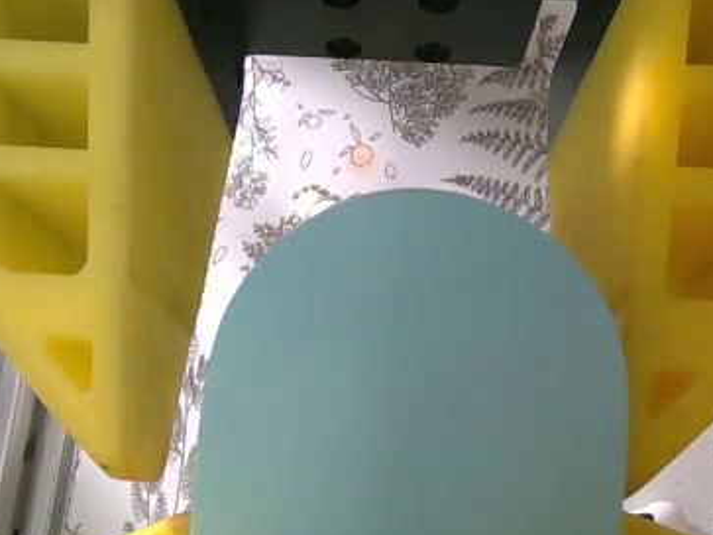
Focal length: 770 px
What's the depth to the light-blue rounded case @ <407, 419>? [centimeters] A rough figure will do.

7

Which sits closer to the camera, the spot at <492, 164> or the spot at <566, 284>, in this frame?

spot at <566, 284>

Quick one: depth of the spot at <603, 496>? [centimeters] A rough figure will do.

7

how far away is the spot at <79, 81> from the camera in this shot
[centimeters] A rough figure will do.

8

